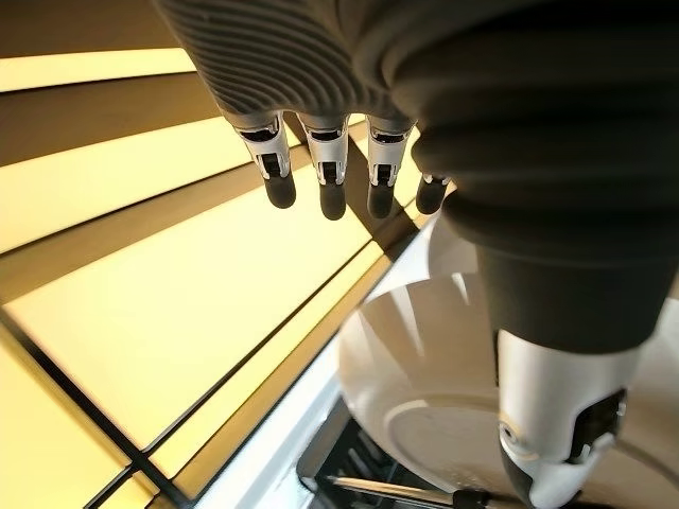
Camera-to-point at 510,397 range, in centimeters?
8.7

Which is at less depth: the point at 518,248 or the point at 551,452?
point at 518,248

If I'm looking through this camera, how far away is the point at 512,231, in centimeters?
6.0

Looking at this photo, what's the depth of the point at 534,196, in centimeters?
5.6

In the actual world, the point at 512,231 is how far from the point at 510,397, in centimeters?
4.9

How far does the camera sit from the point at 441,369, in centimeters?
15.1

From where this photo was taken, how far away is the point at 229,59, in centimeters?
7.5

